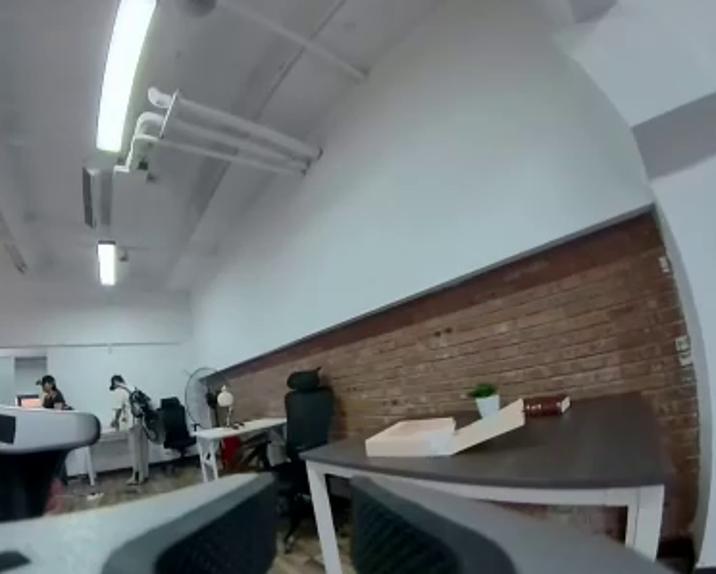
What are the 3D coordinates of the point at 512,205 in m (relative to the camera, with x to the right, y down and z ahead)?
(0.698, -0.381, 1.264)

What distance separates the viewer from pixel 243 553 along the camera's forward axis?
0.067 meters

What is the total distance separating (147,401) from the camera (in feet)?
10.239

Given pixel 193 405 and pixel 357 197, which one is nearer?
pixel 357 197

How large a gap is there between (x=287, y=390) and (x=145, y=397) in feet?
7.665

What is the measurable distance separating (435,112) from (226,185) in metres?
2.135

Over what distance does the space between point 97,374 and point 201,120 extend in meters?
4.116

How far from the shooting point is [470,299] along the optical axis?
1506 millimetres

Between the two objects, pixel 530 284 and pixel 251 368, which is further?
pixel 251 368

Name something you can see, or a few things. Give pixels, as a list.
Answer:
- box [445,436]

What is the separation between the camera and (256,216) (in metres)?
3.021

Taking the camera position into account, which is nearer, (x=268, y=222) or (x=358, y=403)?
(x=358, y=403)

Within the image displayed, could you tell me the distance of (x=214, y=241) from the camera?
366.1 cm

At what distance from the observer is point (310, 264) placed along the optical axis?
2279 millimetres

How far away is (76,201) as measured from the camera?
7.790 ft

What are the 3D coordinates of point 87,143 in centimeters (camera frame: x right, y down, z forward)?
(-238.1, -144.3, 192.1)

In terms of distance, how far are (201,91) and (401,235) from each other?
192.3 centimetres

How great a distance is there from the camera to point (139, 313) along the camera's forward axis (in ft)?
13.520
